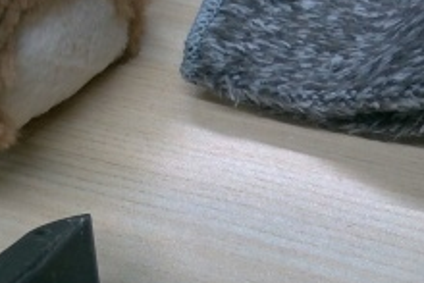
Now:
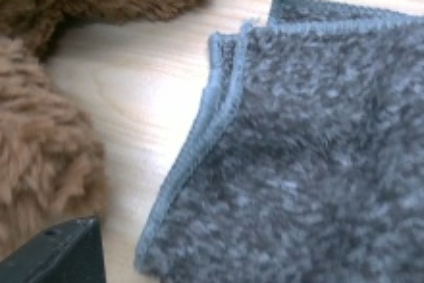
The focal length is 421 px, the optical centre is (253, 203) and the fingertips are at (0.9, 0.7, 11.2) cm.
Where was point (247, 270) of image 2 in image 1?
[318, 70]
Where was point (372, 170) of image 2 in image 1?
out of view
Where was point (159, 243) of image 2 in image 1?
[214, 33]
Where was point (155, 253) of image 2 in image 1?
[209, 43]
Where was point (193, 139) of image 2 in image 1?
out of view
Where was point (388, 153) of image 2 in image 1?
out of view
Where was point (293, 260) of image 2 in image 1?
[373, 57]
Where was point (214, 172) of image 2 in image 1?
out of view
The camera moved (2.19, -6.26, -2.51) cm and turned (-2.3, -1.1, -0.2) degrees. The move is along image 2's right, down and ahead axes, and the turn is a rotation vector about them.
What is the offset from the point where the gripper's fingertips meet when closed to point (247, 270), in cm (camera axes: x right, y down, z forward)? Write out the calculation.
In image 1: (318, 70)
Lens distortion: small
Corrected for the turn = (318, 70) rotated by (2.3, 1.1, 0.2) degrees = (328, 51)
Disparity in y = 51 - 270 = -219 px
Pixels from centre = 51 - 203 = -152 px
Depth = (focal length · move down - pixels from centre · move ahead) / disparity = (421 · (-6.26) - (-152) · (-2.51)) / (-219) = (-2635.46 - 381.52) / (-219) = -3016.98 / (-219) = 13.8 cm
Right of the camera = (x - centre x) · depth / focal length = (247 - 253) · 13.8 / 421 = -0.2 cm
Down from the camera = (y - centre y) · depth / focal length = (270 - 203) · 13.8 / 421 = 2.2 cm
Offset = (right, down, depth) - fingertips = (-0.2, 2.2, 13.8) - (0.9, 0.7, 11.2) = (-1.1, 1.5, 2.6) cm
If I closed now, would that point be between the fingertips? no
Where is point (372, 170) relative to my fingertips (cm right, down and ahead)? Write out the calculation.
In image 1: out of view, so can't triangulate
Depth ≈ 14.4 cm
Right of the camera = (x - centre x) · depth / focal length = (372 - 253) · 14.4 / 421 = 4.1 cm
Down from the camera = (y - centre y) · depth / focal length = (170 - 203) · 14.4 / 421 = -1.1 cm
Offset = (right, down, depth) - fingertips = (4.1, -1.1, 14.4) - (0.9, 0.7, 11.2) = (3.2, -1.8, 3.2) cm
If I closed now, would that point be between the fingertips? no
